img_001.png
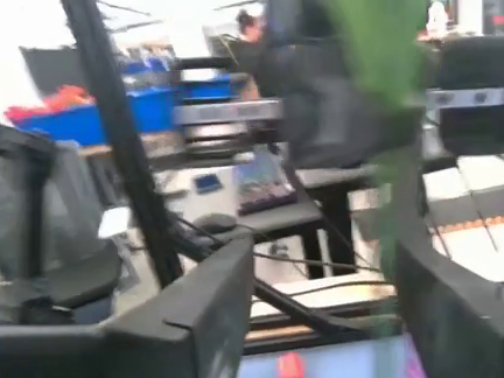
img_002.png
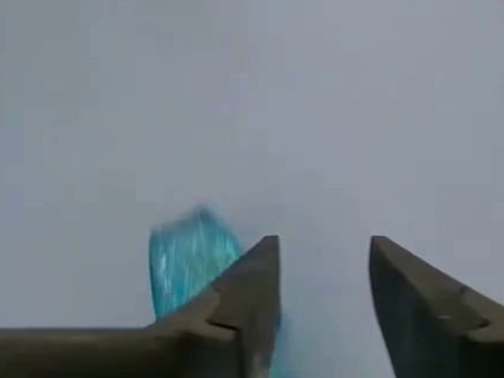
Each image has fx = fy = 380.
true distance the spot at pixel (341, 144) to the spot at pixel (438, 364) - 0.27 metres
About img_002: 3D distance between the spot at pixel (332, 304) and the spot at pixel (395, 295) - 0.20 metres
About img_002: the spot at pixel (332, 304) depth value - 0.27 metres
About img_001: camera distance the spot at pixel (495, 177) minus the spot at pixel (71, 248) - 0.96 metres
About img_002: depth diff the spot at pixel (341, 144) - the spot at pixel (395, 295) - 0.24 metres
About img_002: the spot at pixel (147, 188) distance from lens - 0.33 metres
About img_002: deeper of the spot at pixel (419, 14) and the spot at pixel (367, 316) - the spot at pixel (419, 14)
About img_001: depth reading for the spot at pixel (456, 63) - 0.18 metres
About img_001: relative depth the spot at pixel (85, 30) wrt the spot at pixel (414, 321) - 0.36 metres
